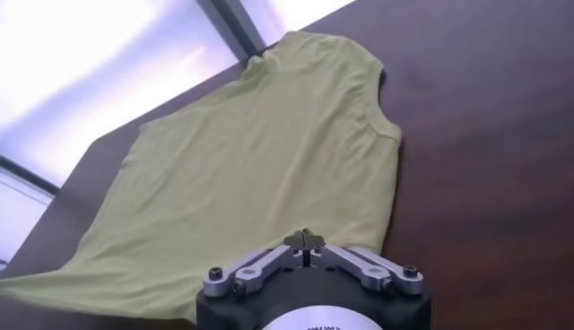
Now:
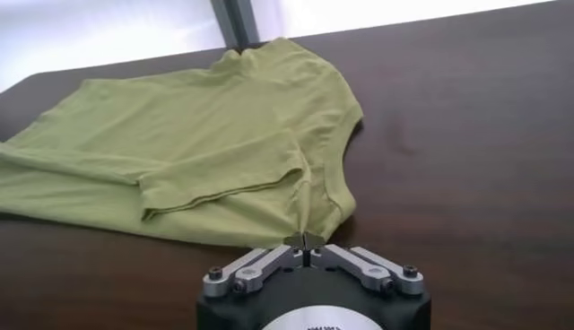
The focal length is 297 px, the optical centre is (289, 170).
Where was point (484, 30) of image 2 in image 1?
out of view
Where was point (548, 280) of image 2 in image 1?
out of view
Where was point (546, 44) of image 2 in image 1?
out of view
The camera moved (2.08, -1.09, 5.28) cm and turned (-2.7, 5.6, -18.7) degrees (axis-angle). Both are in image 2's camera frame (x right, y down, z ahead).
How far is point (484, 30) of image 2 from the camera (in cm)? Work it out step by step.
Same point in image 1: out of view, so can't triangulate
Estimated depth: about 46.3 cm
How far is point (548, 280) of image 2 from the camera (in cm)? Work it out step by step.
Same point in image 1: out of view, so can't triangulate
Estimated depth: about 19.5 cm
